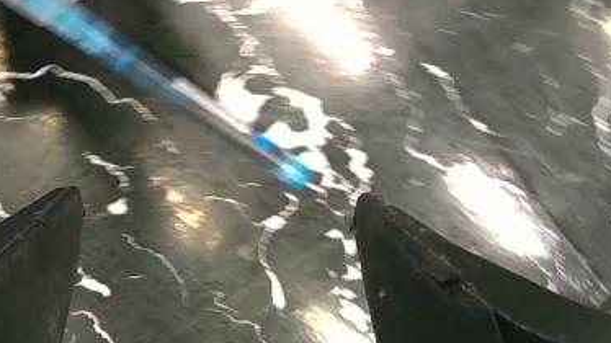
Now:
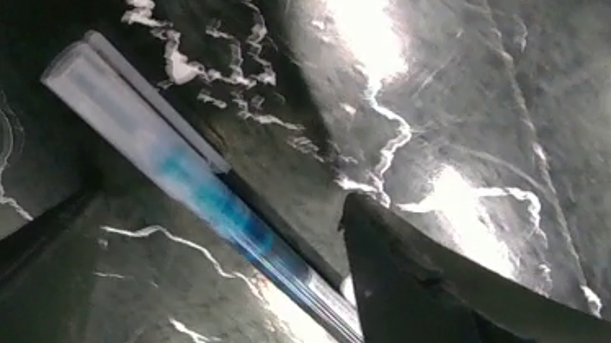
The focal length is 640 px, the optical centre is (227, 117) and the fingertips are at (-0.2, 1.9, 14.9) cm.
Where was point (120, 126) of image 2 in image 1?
out of view
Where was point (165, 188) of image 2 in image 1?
[31, 14]
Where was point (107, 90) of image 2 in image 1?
out of view
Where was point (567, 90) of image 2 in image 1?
out of view
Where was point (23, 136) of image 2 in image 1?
out of view
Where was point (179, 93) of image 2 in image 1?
out of view
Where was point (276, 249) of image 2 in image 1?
[141, 57]
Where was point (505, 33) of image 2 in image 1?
out of view
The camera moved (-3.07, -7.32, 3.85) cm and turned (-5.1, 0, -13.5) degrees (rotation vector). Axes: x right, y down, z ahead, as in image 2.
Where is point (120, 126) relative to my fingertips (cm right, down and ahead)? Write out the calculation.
In image 1: out of view, so can't triangulate
Estimated depth ≈ 13.5 cm
Right of the camera = (x - centre x) · depth / focal length = (120 - 227) · 13.5 / 640 = -2.3 cm
Down from the camera = (y - centre y) · depth / focal length = (126 - 117) · 13.5 / 640 = 0.2 cm
Offset = (right, down, depth) - fingertips = (-2.3, 0.2, 13.5) - (-0.2, 1.9, 14.9) = (-2.1, -1.7, -1.4) cm
Would closing now pinch that exact spot? no
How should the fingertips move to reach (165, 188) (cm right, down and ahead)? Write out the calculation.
In image 1: (31, 14)
Lens distortion: small
With the camera's turn undone = (31, 14) rotated by (5.1, 0, 13.5) degrees = (64, -89)
Parallax in y = -89 - 188 = -277 px
Pixels from centre = -89 - 117 = -206 px
Depth = (focal length · move down - pixels from centre · move ahead) / parallax = (640 · (-7.32) - (-206) · 3.85) / (-277) = (-4684.8 - (-793.1)) / (-277) = -3891.7 / (-277) = 14.0 cm
Right of the camera = (x - centre x) · depth / focal length = (165 - 227) · 14.0 / 640 = -1.4 cm
Down from the camera = (y - centre y) · depth / focal length = (188 - 117) · 14.0 / 640 = 1.6 cm
Offset = (right, down, depth) - fingertips = (-1.4, 1.6, 14.0) - (-0.2, 1.9, 14.9) = (-1.2, -0.3, -0.9) cm
Would closing now pinch that exact spot? yes
